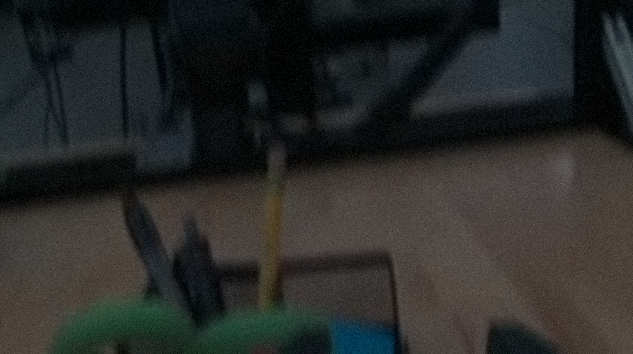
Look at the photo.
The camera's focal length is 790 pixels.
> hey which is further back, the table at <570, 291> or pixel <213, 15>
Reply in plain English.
Of the table at <570, 291> and pixel <213, 15>, the more distant from the viewpoint is pixel <213, 15>.
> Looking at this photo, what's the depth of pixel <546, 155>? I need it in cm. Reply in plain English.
Looking through the camera, pixel <546, 155> is about 71 cm away.
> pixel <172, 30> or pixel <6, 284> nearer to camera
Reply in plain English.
From the camera's viewpoint, the closer of pixel <172, 30> and pixel <6, 284> is pixel <6, 284>.
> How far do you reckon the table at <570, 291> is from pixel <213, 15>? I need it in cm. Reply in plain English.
The 3D distance between the table at <570, 291> and pixel <213, 15> comes to 39 cm.
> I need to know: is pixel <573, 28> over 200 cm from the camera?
nope
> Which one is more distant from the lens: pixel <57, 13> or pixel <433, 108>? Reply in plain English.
Of pixel <57, 13> and pixel <433, 108>, the more remote from the camera is pixel <57, 13>.
